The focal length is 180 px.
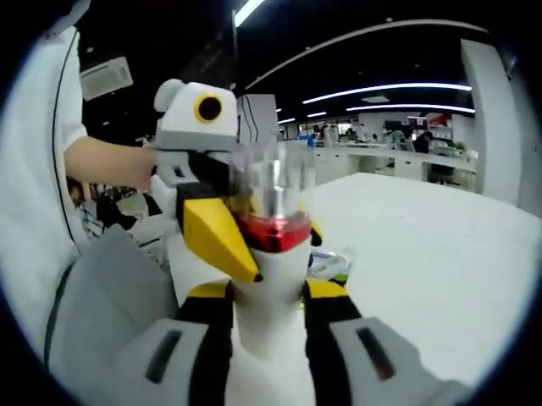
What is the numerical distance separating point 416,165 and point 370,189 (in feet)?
5.37

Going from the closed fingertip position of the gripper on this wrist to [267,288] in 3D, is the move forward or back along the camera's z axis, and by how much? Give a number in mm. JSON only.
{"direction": "back", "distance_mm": 41}

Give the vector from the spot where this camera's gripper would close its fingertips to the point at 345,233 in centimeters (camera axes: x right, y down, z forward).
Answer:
(18.3, 2.5, 29.2)

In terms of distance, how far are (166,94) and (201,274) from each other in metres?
0.34

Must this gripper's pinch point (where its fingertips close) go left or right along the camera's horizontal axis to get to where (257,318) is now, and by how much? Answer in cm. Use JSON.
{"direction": "left", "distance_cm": 1.9}

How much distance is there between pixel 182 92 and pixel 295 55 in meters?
3.55

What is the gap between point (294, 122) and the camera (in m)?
5.33

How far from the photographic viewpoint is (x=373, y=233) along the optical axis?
394 mm

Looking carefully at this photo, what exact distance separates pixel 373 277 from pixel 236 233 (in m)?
0.30

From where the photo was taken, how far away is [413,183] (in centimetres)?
71.7

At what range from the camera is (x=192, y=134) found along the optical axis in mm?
135

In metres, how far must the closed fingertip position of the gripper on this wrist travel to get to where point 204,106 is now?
0.15

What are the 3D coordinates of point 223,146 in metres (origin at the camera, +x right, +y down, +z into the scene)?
(-0.045, -0.054, 0.164)

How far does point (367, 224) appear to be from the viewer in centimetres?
44.1

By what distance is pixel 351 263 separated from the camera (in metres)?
0.31

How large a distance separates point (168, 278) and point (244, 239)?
358 mm

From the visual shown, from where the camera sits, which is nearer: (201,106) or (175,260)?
(201,106)

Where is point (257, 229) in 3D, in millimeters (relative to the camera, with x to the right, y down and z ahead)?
(-6, 13, 80)

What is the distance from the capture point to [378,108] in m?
4.09

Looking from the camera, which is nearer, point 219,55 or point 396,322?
point 396,322

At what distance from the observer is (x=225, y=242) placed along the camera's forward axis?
73 millimetres

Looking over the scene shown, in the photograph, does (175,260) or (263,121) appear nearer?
(175,260)

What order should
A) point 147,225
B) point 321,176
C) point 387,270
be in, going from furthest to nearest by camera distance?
point 321,176, point 147,225, point 387,270

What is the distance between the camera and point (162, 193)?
0.10m

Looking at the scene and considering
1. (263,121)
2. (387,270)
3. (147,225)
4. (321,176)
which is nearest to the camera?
(387,270)

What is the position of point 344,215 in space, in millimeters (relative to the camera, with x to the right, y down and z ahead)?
(234, 41, 522)

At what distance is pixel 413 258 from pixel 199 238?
0.40 m
